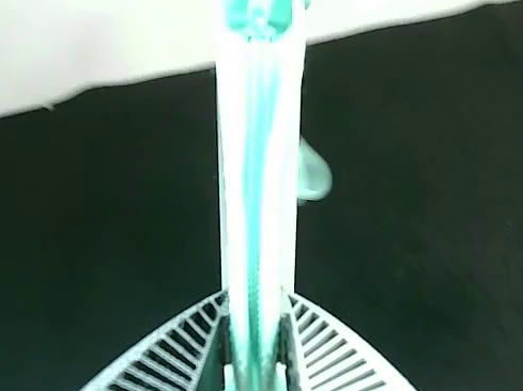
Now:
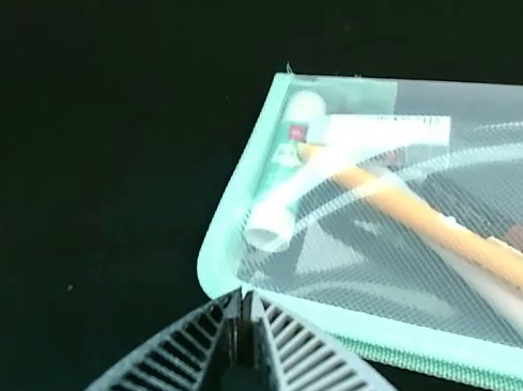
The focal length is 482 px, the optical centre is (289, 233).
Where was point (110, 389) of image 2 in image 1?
on the gripper
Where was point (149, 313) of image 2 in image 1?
out of view
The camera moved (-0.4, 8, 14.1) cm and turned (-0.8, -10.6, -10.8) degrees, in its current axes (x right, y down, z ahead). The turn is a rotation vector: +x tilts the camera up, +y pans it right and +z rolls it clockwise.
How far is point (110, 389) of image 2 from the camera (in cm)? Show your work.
Same point in image 1: it moves with the camera, so can't triangulate
Depth by eye ≈ 9.4 cm
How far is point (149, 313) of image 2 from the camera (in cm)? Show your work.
Same point in image 1: out of view, so can't triangulate
Depth by eye ≈ 21.0 cm
